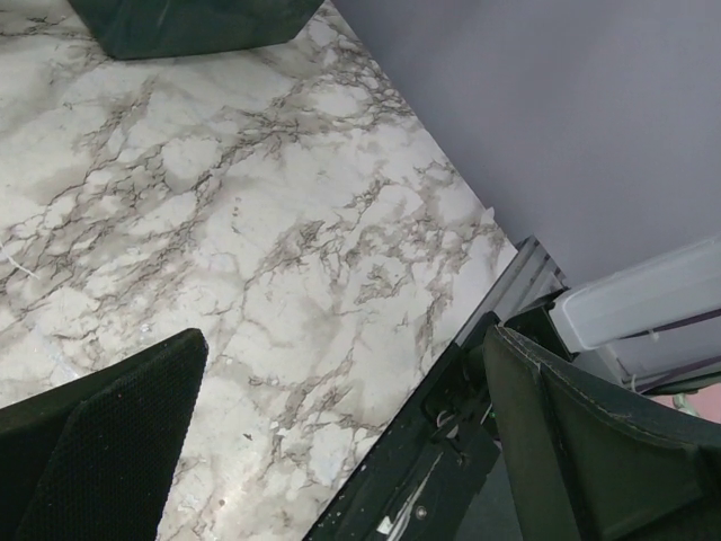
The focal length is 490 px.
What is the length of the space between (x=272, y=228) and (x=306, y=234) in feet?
0.136

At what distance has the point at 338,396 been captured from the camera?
474 mm

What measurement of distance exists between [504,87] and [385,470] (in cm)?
54.7

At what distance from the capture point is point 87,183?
41.5cm

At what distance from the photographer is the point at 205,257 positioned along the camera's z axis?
0.452 metres

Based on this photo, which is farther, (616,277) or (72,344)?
(616,277)

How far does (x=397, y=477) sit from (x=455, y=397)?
11.6cm

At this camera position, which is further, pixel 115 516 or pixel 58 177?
pixel 58 177

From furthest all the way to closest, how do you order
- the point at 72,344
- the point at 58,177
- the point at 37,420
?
the point at 58,177 → the point at 72,344 → the point at 37,420

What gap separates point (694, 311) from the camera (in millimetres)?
388

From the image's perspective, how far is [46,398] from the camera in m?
0.091

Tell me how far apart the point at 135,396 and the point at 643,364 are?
0.863m

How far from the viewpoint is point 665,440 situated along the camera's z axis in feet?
0.211

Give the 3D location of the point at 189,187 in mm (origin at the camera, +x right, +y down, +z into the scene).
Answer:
(-164, -79, 471)

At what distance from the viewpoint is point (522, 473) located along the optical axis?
11.5 centimetres

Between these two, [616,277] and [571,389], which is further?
[616,277]

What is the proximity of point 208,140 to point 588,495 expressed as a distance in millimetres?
498

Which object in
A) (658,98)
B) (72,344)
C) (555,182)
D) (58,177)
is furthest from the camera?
(555,182)

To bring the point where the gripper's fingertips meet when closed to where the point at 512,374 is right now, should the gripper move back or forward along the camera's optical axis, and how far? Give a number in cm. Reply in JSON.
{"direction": "back", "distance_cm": 2.6}

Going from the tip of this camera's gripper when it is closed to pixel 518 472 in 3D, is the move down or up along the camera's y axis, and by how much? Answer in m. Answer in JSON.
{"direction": "down", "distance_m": 0.029}

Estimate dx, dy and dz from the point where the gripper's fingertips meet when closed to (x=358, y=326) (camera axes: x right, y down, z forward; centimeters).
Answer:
(0.3, 3.9, 37.5)

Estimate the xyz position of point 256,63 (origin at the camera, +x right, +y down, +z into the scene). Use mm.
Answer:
(-126, -250, 593)

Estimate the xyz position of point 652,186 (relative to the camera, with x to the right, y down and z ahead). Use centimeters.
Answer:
(40.0, -11.5, 65.9)

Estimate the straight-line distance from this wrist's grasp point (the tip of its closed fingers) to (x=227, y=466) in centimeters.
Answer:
29.3

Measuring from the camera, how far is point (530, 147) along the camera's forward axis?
729mm

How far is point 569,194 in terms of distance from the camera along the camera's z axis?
0.731 m

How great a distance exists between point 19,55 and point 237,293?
27.7 centimetres
